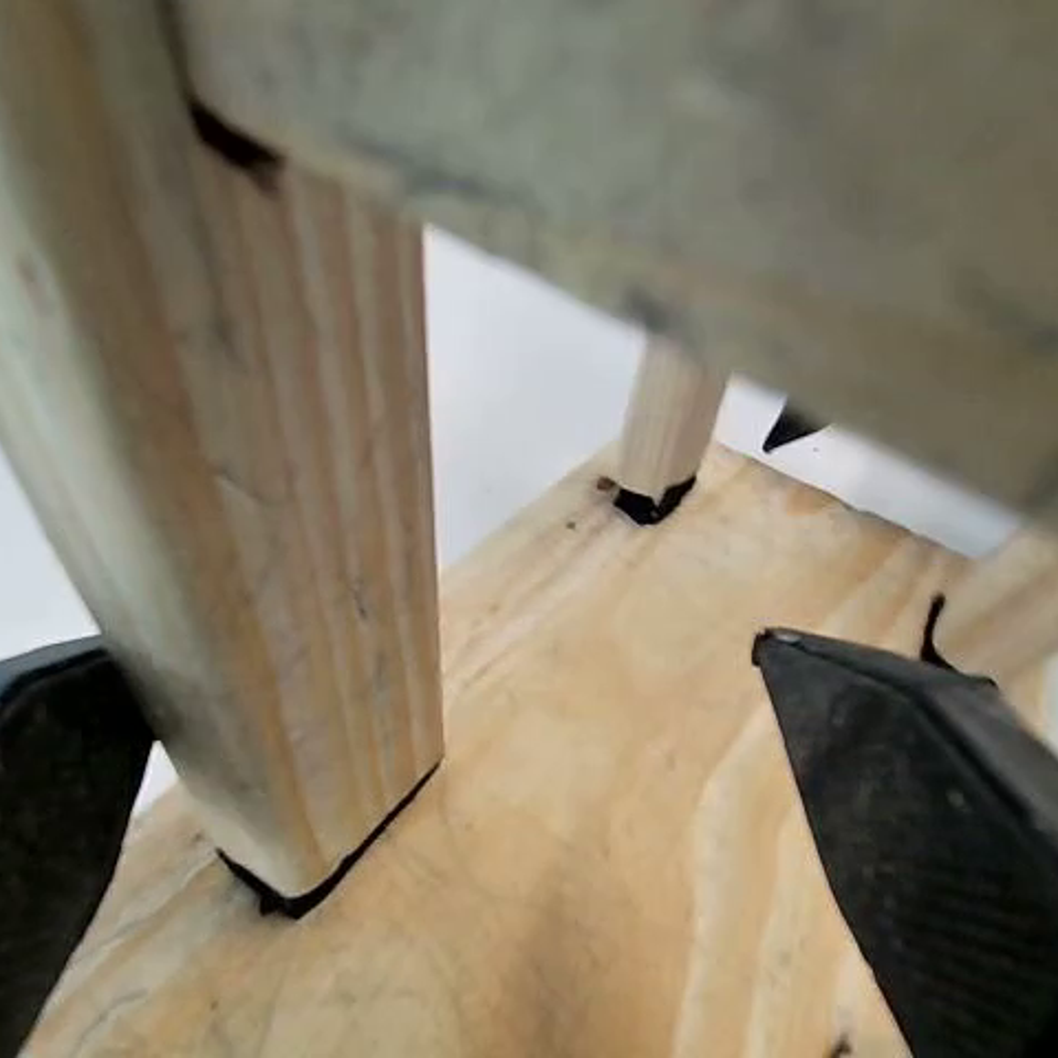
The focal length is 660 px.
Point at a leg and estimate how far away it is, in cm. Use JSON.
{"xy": [677, 395], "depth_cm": 19.2}
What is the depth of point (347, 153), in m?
0.044
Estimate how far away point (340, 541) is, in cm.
7.6
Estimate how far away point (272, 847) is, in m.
0.098
